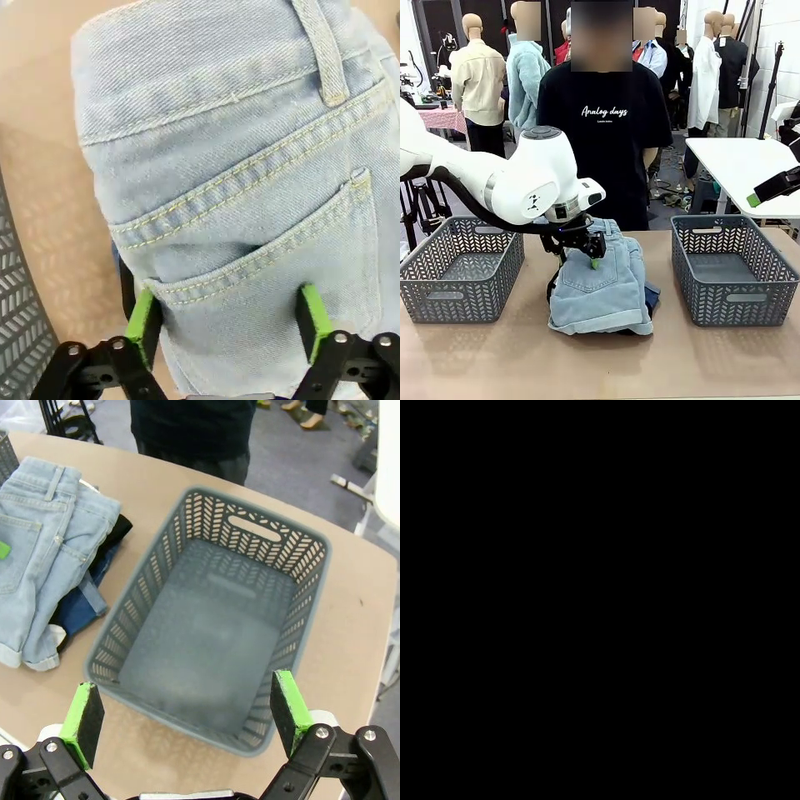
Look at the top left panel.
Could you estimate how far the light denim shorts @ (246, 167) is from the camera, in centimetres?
roughly 10.4 centimetres
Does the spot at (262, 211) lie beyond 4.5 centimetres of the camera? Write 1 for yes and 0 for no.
1
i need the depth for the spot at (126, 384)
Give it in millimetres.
roughly 77 millimetres
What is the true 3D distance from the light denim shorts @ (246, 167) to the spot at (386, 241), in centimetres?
roughly 8.7 centimetres
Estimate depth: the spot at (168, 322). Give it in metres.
roughly 0.129 metres
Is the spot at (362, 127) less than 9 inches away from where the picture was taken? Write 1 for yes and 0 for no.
1
